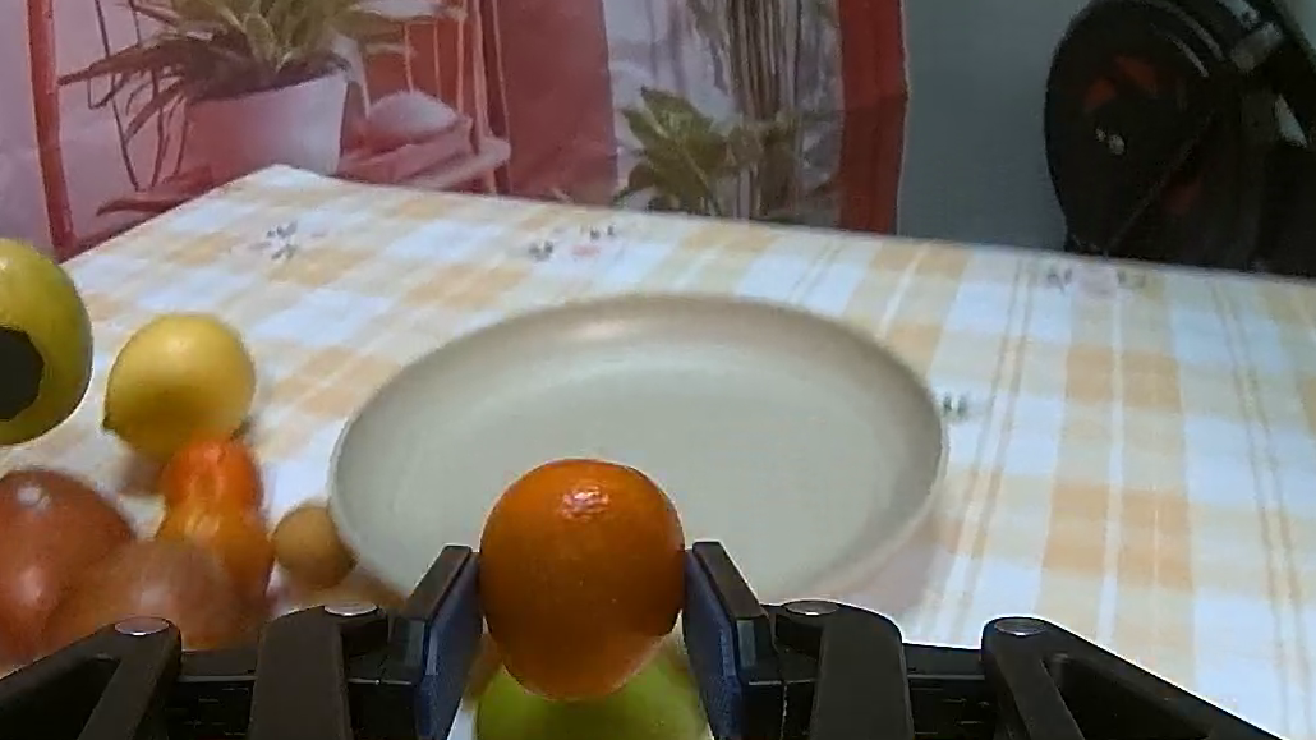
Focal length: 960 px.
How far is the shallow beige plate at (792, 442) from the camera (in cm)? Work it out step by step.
Real size ≈ 19.7 cm
Edges: (341, 435), (944, 454)
Apparent size = √((944 - 341)² + (454 - 435)²) = 603 px
Distance from the camera = focal length · real size / apparent size = 960 · 19.7 / 603 = 31.4 cm
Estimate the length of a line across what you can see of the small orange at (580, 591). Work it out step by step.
Real size ≈ 3.7 cm
Edges: (580, 459), (580, 699)
Apparent size = 699 - 459 = 240 px
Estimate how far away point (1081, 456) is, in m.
0.30
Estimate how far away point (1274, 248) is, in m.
1.03
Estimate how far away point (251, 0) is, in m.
0.73
